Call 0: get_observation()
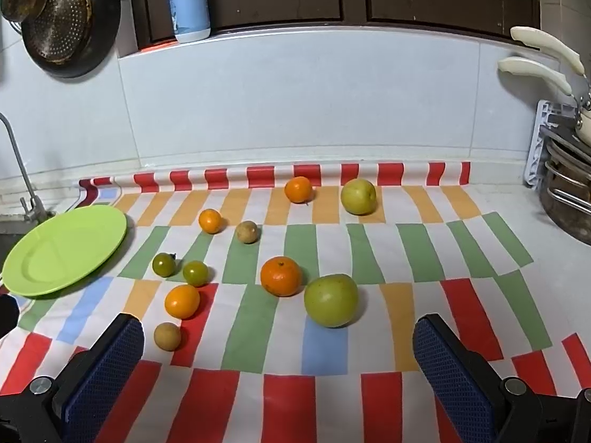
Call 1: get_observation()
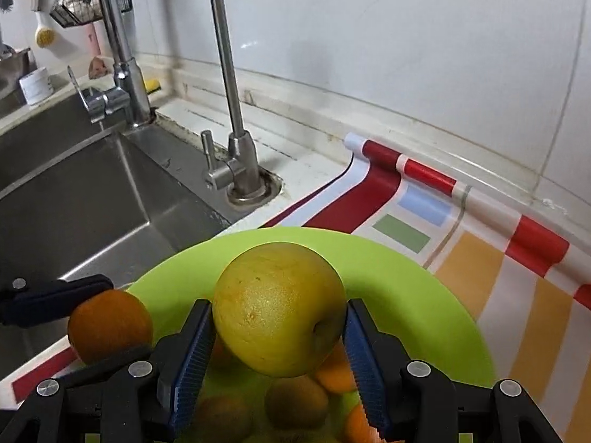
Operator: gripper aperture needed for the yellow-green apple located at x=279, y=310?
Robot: 4.6 cm
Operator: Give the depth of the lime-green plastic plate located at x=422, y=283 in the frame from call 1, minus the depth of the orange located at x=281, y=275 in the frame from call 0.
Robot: -14.2 cm
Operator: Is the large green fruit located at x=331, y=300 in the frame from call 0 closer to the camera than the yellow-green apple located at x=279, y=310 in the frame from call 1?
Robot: No
